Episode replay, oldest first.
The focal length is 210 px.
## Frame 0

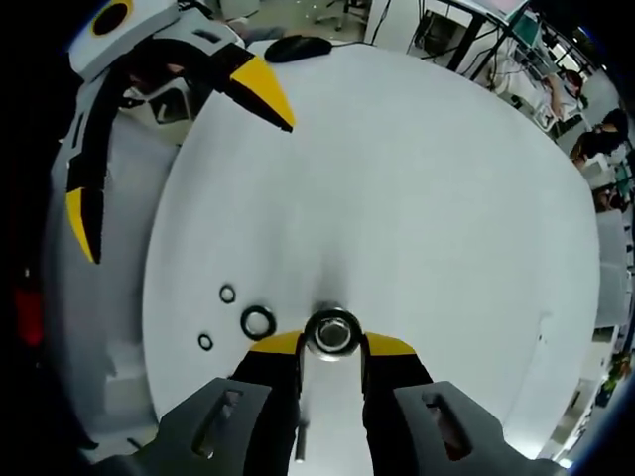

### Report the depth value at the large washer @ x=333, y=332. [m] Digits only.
0.125

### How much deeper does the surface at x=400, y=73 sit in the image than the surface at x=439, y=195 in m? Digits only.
0.035

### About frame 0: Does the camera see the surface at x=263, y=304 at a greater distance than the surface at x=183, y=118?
No

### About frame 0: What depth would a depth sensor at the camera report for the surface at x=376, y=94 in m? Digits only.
0.228

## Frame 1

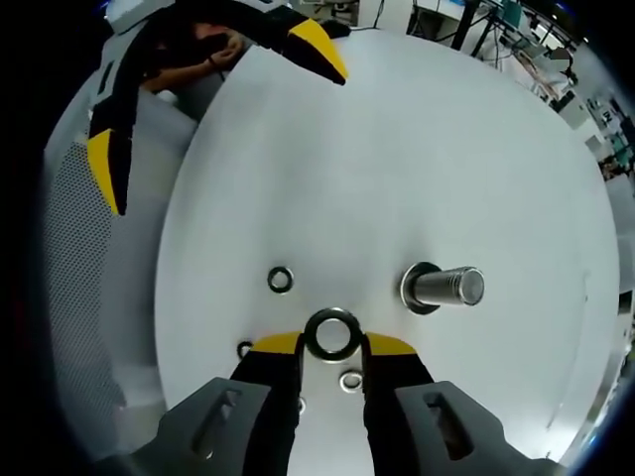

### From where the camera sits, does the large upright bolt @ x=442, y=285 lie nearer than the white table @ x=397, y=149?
Yes

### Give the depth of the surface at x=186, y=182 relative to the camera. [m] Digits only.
0.165

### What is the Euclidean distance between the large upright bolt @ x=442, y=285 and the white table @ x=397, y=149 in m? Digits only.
0.126

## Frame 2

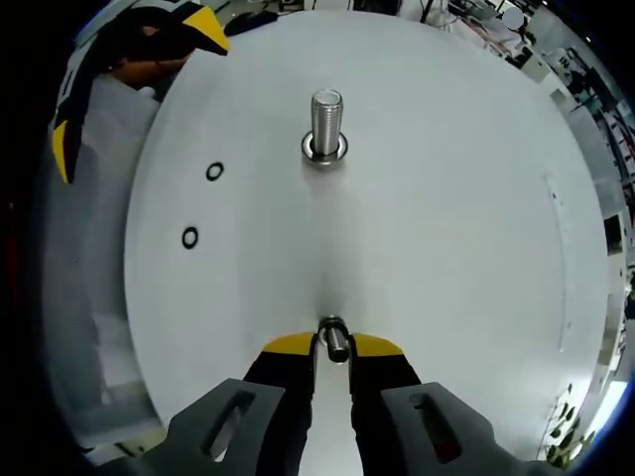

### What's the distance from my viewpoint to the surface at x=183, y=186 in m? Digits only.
0.160

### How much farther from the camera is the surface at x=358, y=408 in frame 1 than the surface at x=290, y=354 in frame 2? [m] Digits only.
0.044

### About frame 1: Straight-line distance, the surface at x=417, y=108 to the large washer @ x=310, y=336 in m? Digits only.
0.235

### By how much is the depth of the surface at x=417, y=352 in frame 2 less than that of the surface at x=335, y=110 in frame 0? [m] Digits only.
0.080

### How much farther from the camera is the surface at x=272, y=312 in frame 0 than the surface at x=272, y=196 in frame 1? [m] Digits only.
0.025

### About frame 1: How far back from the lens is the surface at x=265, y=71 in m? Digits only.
0.198

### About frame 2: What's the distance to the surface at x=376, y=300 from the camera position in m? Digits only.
0.147

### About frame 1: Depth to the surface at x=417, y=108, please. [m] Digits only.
0.175

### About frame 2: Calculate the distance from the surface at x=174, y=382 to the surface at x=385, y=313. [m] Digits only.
0.209

